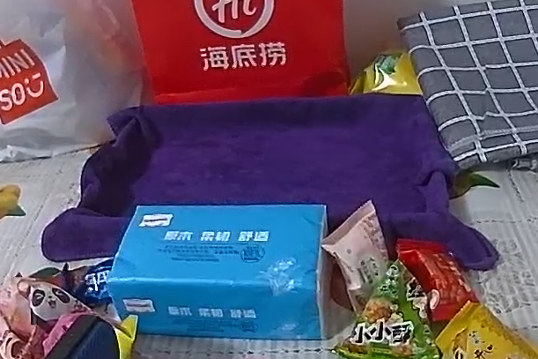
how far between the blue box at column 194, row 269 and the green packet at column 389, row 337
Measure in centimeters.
13.9
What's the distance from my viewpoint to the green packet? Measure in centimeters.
34.5
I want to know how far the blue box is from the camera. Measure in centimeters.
35.7
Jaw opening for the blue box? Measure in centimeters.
9.8
